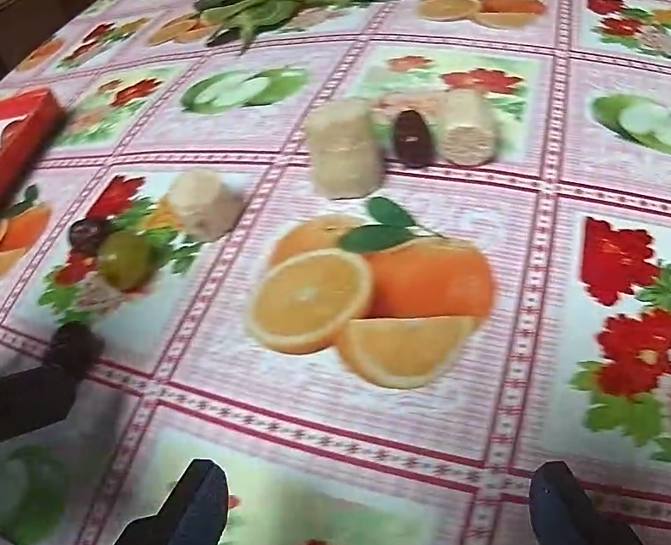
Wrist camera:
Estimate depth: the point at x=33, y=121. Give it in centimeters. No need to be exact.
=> 31 cm
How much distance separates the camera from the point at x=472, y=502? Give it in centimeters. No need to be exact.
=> 13 cm
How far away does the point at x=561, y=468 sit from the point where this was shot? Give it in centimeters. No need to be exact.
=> 10 cm
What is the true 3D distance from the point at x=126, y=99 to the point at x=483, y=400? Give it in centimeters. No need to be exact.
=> 32 cm
